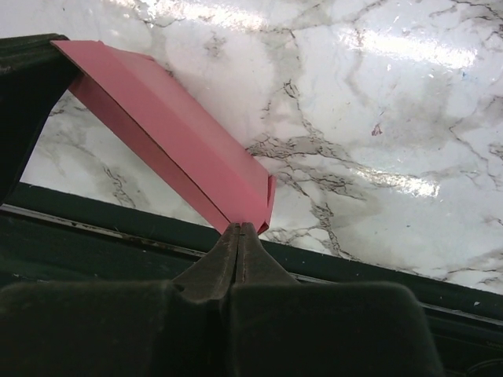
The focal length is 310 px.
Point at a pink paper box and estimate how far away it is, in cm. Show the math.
Location: (126, 89)
Endpoints: (76, 41), (268, 224)
Apparent size = √((268 − 76)² + (224 − 41)²) = 265 px
Physical size ≈ 12.3 cm
Depth = focal length × physical size / apparent size = 310 × 12.3 / 265 = 14.4 cm
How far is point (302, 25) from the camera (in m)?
0.204
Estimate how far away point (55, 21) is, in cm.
22.0
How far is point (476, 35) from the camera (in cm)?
19.5
